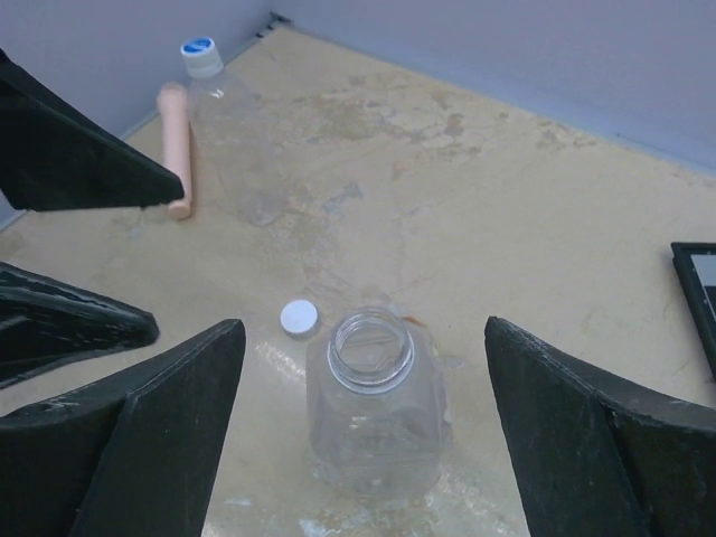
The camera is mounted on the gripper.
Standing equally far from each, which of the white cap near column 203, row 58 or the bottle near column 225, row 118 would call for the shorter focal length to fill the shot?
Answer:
the bottle
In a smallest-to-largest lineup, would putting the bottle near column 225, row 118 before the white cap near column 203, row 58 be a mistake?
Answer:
yes
